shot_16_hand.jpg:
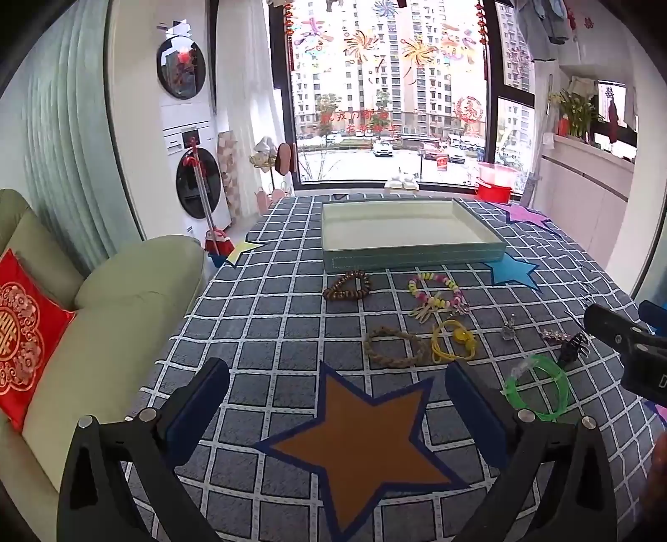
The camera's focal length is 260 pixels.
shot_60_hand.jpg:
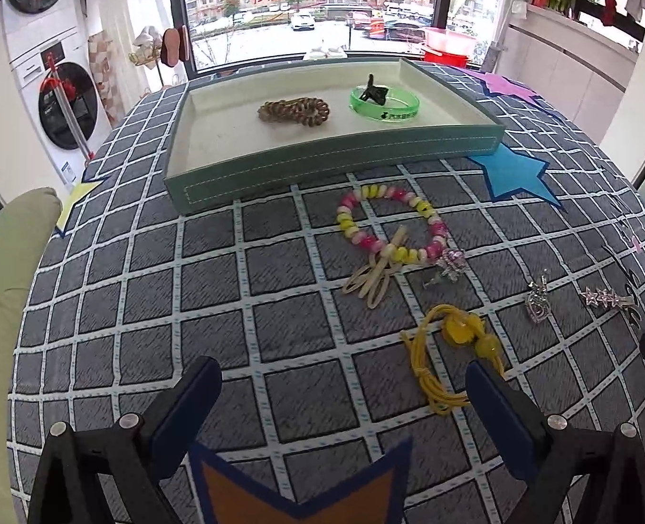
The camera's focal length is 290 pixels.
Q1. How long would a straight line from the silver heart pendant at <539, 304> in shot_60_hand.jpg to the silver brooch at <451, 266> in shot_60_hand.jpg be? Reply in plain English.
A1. ~2.5 in

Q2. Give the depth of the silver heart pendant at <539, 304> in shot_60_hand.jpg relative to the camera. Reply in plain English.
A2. 5.5 in or so.

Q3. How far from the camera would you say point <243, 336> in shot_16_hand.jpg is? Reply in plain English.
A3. Around 10.4 in.

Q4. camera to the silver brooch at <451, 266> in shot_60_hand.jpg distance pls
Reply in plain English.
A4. Maybe 6.1 in.

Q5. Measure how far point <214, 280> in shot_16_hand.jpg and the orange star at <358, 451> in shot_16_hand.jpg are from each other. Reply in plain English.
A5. About 12.2 in apart.

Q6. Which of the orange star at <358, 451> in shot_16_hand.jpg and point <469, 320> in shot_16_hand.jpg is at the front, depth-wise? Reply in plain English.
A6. The orange star at <358, 451> in shot_16_hand.jpg.

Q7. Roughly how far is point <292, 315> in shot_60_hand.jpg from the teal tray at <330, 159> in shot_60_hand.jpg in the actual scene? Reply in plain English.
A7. Around 4.5 in.

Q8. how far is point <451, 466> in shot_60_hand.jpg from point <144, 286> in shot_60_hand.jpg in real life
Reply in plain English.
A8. Estimated: 7.8 in.

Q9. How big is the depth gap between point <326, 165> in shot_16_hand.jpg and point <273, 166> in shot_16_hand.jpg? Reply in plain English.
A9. That's about 12.5 in.

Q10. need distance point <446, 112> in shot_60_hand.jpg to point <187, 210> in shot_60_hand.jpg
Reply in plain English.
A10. Roughly 11.5 in in a straight line.

